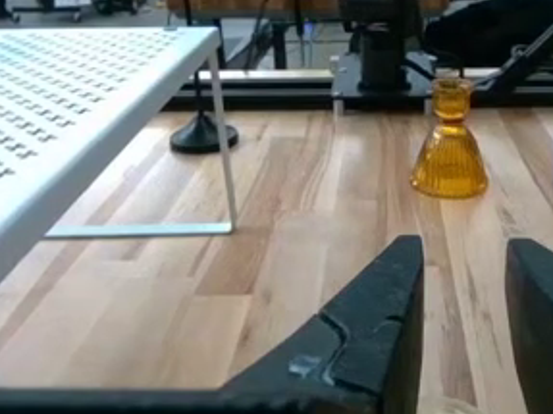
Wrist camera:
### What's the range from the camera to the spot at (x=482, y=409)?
Approximately 304 millimetres

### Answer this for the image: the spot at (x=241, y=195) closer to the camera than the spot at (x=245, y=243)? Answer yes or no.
No

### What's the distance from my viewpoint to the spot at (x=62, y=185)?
Approximately 230 millimetres

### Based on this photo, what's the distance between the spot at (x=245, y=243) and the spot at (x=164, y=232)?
Approximately 68 millimetres

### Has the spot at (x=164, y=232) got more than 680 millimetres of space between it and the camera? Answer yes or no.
No

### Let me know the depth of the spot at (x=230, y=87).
Approximately 796 millimetres

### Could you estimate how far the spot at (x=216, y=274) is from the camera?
Approximately 434 millimetres

